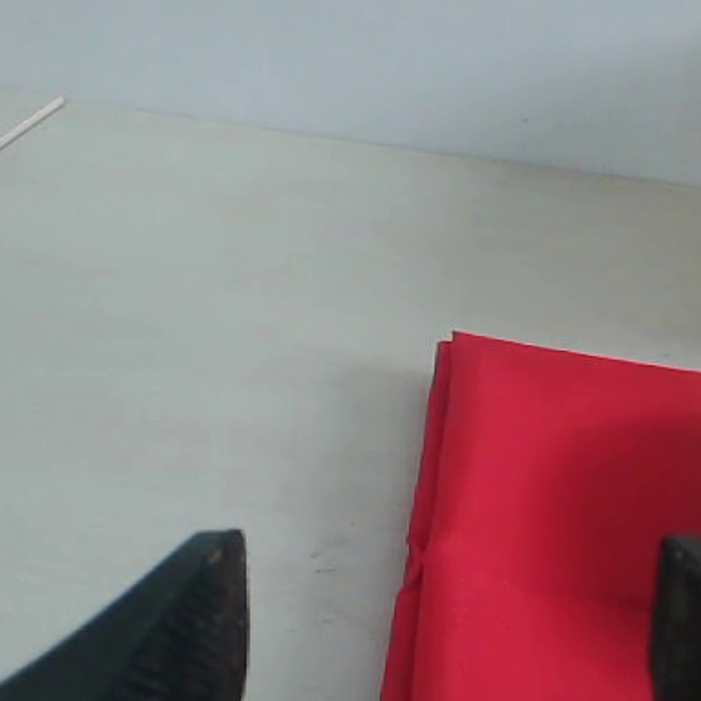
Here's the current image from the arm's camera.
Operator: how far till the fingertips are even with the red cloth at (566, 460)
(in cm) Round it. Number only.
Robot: 24
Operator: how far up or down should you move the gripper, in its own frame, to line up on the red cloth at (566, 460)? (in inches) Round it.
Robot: 4 down
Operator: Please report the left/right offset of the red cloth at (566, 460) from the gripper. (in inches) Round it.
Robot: 2 to the right
